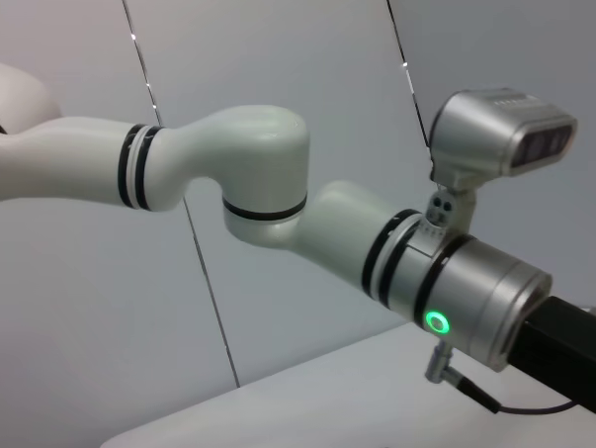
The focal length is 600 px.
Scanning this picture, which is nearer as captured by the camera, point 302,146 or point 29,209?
point 302,146

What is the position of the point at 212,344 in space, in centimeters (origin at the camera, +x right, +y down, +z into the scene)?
(-12.1, 17.3, 85.9)

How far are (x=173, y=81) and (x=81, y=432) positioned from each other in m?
0.495

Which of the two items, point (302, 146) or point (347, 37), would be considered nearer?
point (302, 146)

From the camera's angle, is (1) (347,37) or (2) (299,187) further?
(1) (347,37)

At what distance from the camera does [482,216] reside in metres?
0.885

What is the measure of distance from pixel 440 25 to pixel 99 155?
614 mm

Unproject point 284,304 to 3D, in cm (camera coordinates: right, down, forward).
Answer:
(-2.1, 12.0, 89.3)

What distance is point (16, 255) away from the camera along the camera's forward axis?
0.793 metres

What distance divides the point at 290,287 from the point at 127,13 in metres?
0.454

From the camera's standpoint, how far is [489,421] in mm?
508

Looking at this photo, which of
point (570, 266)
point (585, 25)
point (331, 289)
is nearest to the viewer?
point (585, 25)

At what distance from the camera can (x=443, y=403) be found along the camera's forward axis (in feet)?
1.898

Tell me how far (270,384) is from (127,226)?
0.292m

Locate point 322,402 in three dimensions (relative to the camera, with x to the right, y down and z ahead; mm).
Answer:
(28, 203, 682)

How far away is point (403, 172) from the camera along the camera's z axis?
0.955 meters

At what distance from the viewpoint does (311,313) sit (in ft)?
2.964

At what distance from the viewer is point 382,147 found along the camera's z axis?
0.946m

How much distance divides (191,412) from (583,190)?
0.561 m

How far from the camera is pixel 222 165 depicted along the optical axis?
389mm

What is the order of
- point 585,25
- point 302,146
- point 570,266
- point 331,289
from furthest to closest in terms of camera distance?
point 331,289
point 570,266
point 585,25
point 302,146

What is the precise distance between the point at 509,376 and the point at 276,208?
1.121 ft

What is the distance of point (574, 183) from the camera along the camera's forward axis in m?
0.703
